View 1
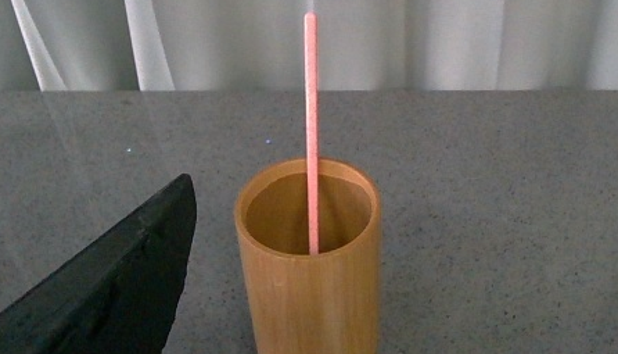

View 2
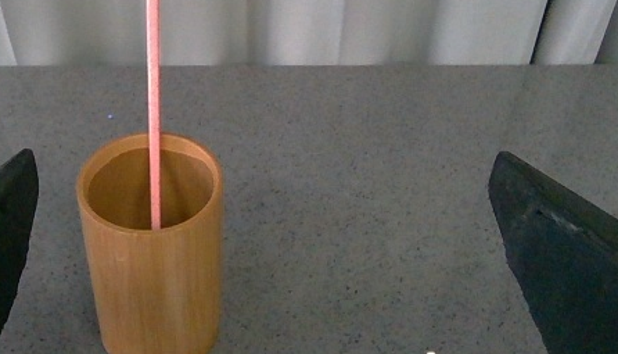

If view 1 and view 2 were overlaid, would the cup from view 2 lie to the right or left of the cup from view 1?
Left.
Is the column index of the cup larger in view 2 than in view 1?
No.
